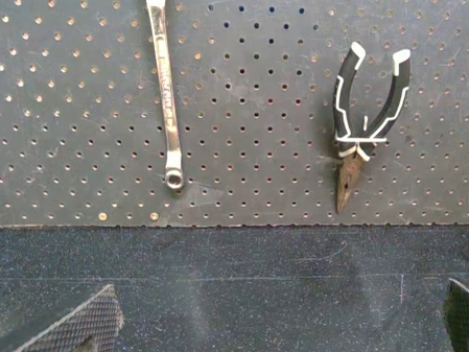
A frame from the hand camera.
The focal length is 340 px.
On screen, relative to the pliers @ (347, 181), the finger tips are lower.
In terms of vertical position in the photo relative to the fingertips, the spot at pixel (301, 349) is further down.
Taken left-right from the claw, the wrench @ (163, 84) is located 11 centimetres to the left.
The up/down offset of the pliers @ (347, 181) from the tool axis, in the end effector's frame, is 8 centimetres down.
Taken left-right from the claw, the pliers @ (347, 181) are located 6 centimetres to the right.
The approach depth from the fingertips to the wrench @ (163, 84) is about 22 centimetres.
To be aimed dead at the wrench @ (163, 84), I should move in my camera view up.
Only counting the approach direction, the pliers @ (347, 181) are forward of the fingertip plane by 23 centimetres.
